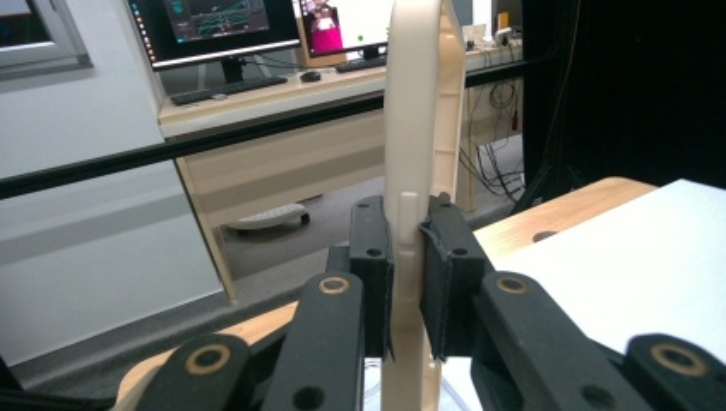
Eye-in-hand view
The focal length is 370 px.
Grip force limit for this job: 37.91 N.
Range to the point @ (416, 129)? It's about 0.09 metres away.
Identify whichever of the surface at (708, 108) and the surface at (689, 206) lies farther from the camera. That would be the surface at (708, 108).
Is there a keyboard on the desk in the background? Yes, there is.
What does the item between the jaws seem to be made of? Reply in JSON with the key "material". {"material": "plastic"}
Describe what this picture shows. A black two-jaw gripper holds an upright cream-coloured object above a wooden table, with a desk and computer monitors in the background.
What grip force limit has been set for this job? The grip force limit is 37.91 N.
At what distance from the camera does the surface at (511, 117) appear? Close to 1.74 metres.
